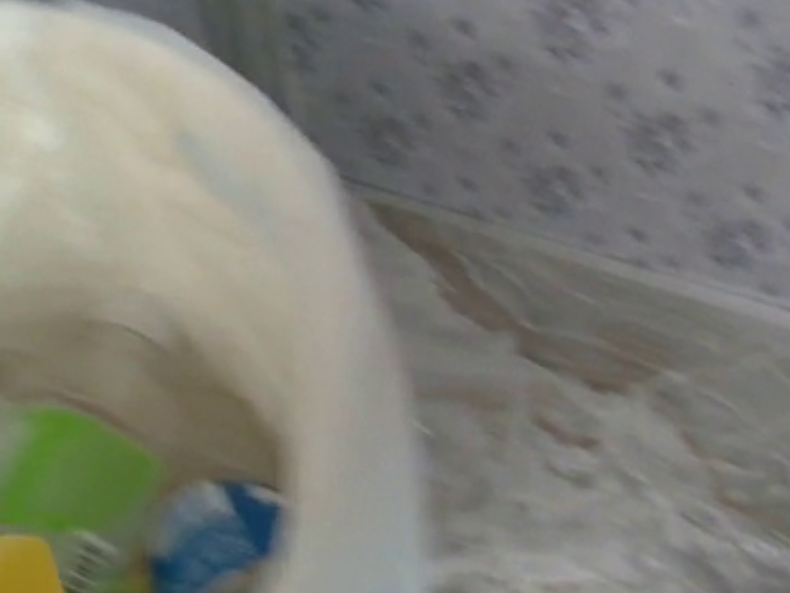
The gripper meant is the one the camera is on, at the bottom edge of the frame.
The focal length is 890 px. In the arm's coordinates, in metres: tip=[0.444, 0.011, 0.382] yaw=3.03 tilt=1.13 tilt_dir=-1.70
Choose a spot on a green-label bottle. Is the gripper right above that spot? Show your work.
Green-label bottle: pixel (69, 469)
Where the gripper would land: below the image
Gap right in the image ≈ -0.137 m
Gap up in the image ≈ 0.096 m
Image right, in the arm's axes = (cos(yaw), sin(yaw)) = (cos(3.03), sin(3.03)) = (-0.994, 0.111)
Image up, in the arm's axes = (-sin(yaw), cos(yaw)) = (-0.111, -0.994)
Move = gap right * image right + gap up * image up = -0.137 * (-0.994, 0.111) + 0.096 * (-0.111, -0.994) = (0.126, -0.111) m
Target = tip + move = (0.444, 0.011) + (0.126, -0.111) = (0.570, -0.100) m
Distance to move = sqrt(0.126^2 + (-0.111)^2) = 0.168 m
Lined up (within 0.02 m)? 0.168 >= 0.02, so no
